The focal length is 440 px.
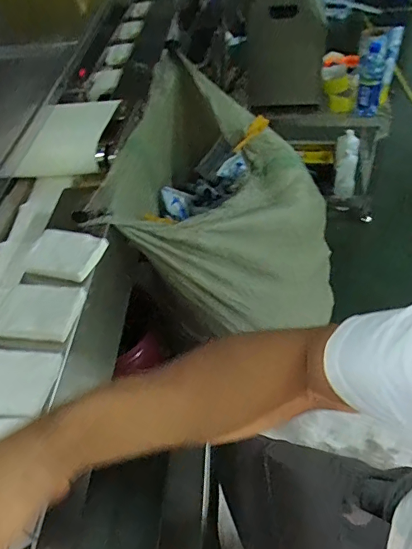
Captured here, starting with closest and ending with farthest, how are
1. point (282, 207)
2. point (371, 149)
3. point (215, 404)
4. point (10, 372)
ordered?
point (215, 404), point (10, 372), point (282, 207), point (371, 149)

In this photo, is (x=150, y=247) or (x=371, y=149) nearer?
(x=150, y=247)

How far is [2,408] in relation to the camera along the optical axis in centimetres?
46.9

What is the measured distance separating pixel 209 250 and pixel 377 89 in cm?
83.1

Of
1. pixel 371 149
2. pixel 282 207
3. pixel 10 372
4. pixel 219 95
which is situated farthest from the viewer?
pixel 371 149

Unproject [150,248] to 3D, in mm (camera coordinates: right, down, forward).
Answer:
(-88, -42, 705)

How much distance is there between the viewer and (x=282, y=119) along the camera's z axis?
1524mm

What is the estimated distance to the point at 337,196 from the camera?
5.583 feet

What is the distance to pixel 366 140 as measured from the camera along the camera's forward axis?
1.57 meters

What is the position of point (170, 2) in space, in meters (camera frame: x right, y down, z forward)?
(-0.113, -0.879, 1.418)

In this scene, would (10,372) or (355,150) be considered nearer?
(10,372)

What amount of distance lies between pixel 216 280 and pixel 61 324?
37.2 centimetres

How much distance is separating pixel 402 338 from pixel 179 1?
4.681 feet

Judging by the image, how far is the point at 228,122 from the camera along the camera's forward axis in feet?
3.36

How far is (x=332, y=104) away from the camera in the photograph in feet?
4.49

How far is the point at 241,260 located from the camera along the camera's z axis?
85.7 cm

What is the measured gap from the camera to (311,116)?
1.44 meters

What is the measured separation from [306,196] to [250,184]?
0.14 meters

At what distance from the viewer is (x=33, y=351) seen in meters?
0.51

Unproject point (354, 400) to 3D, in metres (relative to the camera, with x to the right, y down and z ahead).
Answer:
(0.122, 0.103, 0.365)

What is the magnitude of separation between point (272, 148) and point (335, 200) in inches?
30.87

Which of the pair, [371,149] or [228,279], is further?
[371,149]

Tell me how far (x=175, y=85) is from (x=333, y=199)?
88.8 cm
